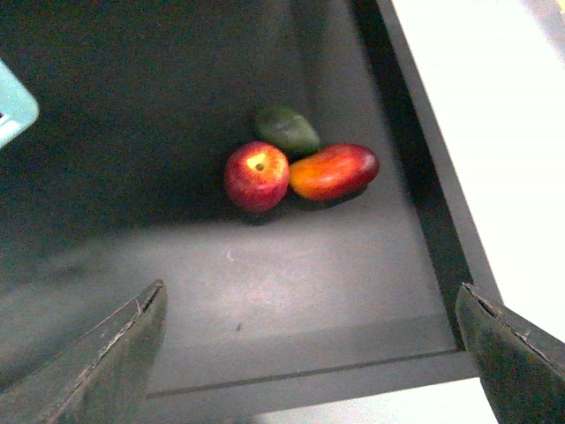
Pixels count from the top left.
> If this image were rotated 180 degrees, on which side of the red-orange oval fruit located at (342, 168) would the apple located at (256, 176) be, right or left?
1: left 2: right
2: right
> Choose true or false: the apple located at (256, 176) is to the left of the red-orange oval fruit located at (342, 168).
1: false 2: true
2: true
